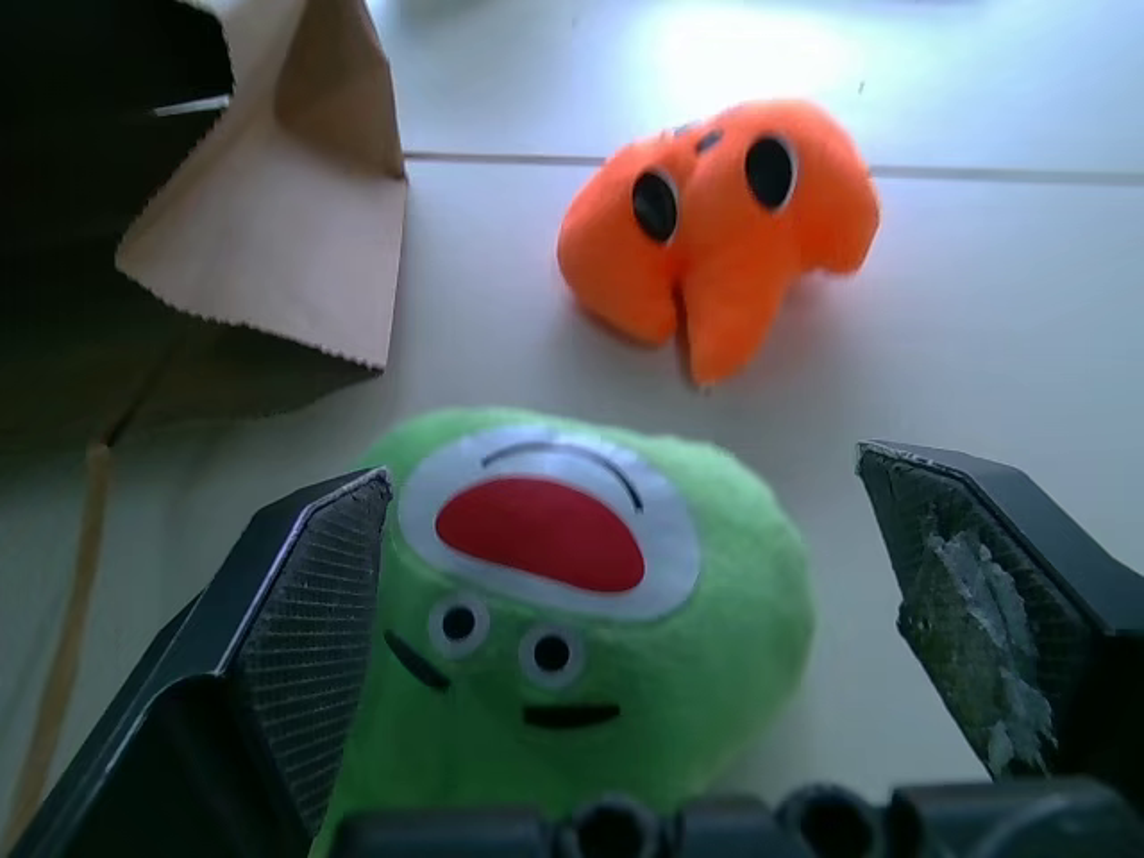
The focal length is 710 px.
true width of the orange plush toy located at x=724, y=224: 8.5 cm.
the orange plush toy located at x=724, y=224 depth: 18.9 cm.
depth to the green plush toy located at x=572, y=626: 11.1 cm.
dist the orange plush toy located at x=724, y=224 to the green plush toy located at x=572, y=626: 12.3 cm.
